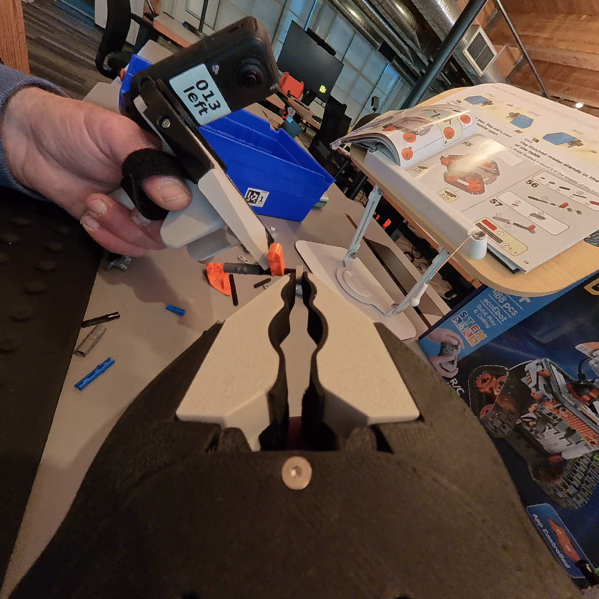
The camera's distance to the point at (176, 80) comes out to 0.185 m.
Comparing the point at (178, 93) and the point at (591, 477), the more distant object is the point at (591, 477).
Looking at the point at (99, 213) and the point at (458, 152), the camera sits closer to the point at (99, 213).
